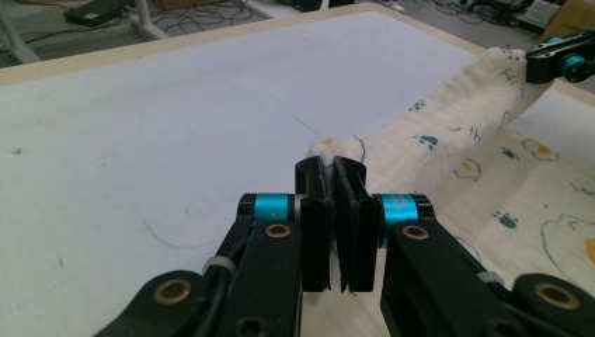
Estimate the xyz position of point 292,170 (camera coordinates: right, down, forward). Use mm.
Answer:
(-4, 2, 226)

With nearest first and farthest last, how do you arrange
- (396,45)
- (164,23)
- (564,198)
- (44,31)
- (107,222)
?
(107,222), (564,198), (396,45), (44,31), (164,23)

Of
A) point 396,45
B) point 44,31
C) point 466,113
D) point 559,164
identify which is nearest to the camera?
point 466,113

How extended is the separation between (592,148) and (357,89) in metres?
0.240

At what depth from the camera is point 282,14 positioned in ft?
6.953

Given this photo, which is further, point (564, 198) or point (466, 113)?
point (564, 198)

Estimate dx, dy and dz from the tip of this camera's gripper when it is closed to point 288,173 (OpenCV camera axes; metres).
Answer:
(-0.016, -0.004, 0.110)

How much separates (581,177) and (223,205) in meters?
0.303

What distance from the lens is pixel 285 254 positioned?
63 millimetres

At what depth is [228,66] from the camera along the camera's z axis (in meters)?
0.322

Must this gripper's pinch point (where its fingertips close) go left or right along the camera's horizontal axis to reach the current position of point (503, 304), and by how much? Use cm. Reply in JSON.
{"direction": "right", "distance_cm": 2.5}

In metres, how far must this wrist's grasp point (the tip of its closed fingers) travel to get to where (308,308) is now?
0.078

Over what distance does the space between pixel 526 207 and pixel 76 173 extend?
1.057ft

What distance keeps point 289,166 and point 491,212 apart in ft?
0.498

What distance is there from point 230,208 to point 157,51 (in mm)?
230

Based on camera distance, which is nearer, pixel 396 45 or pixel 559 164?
pixel 559 164

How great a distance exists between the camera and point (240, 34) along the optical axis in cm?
38.2

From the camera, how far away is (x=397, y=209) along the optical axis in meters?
0.080

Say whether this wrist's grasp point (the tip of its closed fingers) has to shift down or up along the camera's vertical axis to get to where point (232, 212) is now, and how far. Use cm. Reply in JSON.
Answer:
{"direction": "down", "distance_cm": 2.1}

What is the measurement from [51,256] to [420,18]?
9.792 ft

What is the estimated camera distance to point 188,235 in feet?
0.584

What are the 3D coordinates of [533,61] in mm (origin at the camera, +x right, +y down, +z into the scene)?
(182, -83, 232)

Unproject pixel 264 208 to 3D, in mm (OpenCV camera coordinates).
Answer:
(-9, 11, 83)

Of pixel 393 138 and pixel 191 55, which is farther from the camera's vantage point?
pixel 191 55

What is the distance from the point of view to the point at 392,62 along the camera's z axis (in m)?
0.381

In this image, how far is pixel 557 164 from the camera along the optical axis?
10.73 inches

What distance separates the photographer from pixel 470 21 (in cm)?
270.8
